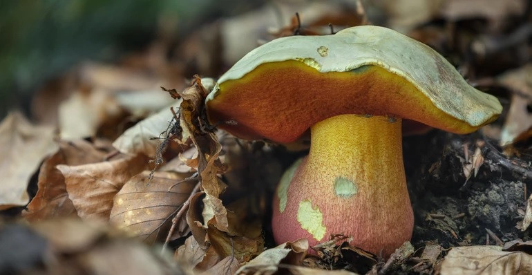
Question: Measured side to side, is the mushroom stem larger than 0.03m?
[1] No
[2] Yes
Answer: [2] Yes

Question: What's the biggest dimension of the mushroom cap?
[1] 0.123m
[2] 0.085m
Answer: [1] 0.123m

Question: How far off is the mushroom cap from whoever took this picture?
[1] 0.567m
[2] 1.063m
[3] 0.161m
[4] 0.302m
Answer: [4] 0.302m

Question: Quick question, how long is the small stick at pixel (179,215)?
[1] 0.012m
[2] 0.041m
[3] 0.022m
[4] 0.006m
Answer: [2] 0.041m

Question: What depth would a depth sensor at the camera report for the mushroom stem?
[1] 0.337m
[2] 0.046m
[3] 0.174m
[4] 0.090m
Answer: [1] 0.337m

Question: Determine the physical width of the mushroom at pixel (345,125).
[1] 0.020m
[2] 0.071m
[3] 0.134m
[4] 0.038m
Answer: [3] 0.134m

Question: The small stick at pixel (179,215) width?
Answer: 0.003m.

